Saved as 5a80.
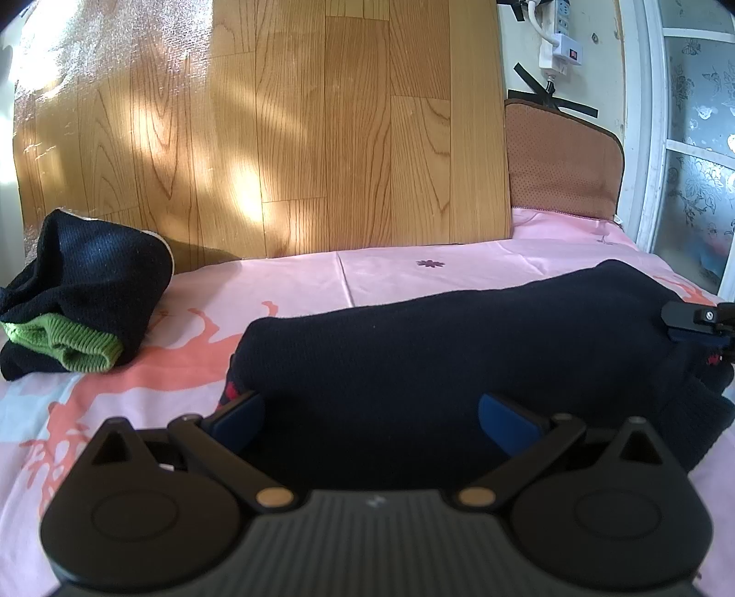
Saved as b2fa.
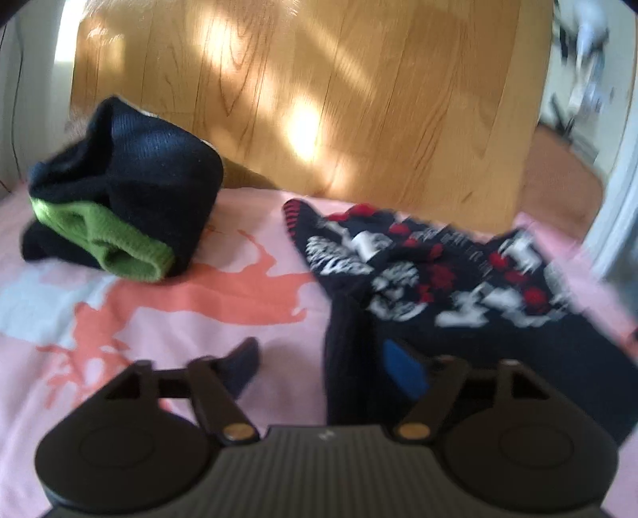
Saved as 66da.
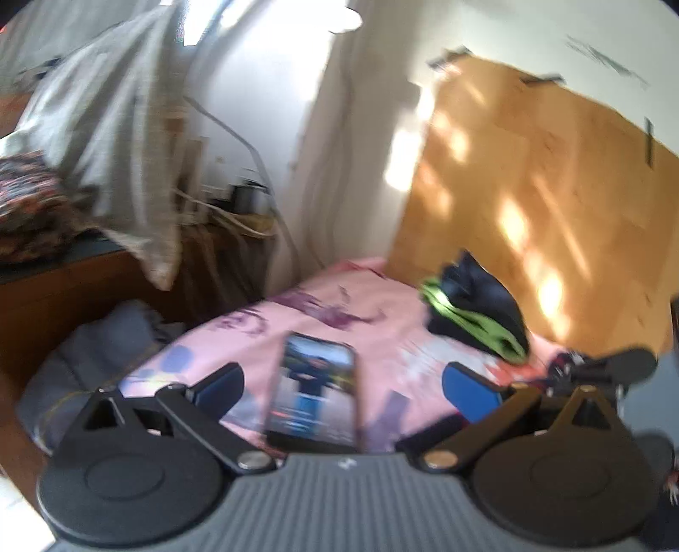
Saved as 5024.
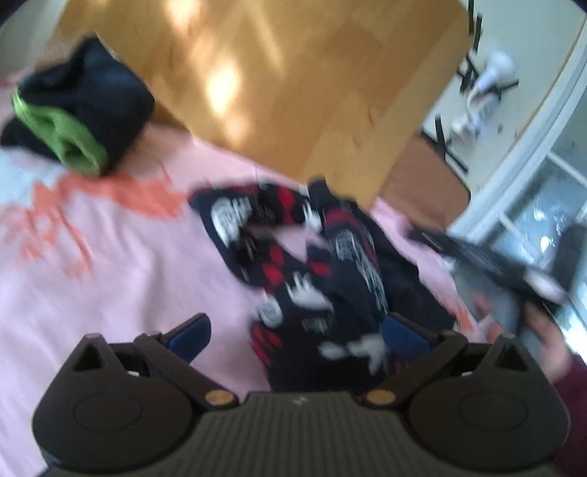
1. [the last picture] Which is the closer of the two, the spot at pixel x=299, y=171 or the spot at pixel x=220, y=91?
spot at pixel x=220, y=91
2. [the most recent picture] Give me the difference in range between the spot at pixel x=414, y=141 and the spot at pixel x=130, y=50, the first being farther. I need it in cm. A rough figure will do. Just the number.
23
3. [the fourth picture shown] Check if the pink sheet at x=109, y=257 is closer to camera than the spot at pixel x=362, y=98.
yes
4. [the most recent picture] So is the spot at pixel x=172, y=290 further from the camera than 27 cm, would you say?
no
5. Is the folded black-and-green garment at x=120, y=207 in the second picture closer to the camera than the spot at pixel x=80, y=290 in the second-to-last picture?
yes
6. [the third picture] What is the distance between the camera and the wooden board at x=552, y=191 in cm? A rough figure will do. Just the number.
55
